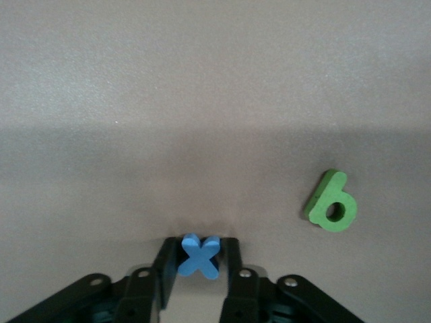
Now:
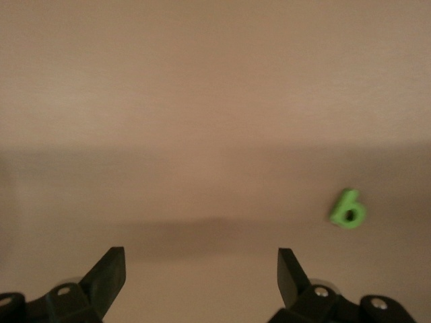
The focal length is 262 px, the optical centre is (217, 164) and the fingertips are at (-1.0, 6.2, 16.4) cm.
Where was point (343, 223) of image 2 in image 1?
[326, 222]
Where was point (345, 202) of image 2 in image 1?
[329, 190]
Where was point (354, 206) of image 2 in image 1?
[341, 198]
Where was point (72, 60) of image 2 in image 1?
out of view
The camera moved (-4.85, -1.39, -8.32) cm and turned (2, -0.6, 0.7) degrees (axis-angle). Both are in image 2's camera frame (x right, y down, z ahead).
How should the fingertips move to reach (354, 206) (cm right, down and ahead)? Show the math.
Same point in image 1: (341, 198)
Lens distortion: small
Without the rotation = (341, 198) rotated by (-2, 0.6, -0.7) degrees = (345, 206)
Parallax in x = 345 - 354 = -9 px, too small to triangulate
Depth by eye ≈ 22.4 cm
Right of the camera = (x - centre x) · depth / focal length = (354 - 217) · 22.4 / 262 = 11.7 cm
Down from the camera = (y - centre y) · depth / focal length = (206 - 164) · 22.4 / 262 = 3.6 cm
Offset = (right, down, depth) - fingertips = (11.7, 3.6, 22.4) - (-1.0, 6.2, 16.4) = (12.7, -2.6, 6.0) cm
Would closing now pinch that exact spot? no
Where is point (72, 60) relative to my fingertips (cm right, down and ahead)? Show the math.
Same point in image 1: out of view, so can't triangulate
Depth by eye ≈ 22.1 cm
Right of the camera ≈ -12.4 cm
Down from the camera ≈ -8.9 cm
Offset = (right, down, depth) - fingertips = (-12.4, -8.9, 22.1) - (-1.0, 6.2, 16.4) = (-11.4, -15.1, 5.7) cm
Would closing now pinch that exact spot? no
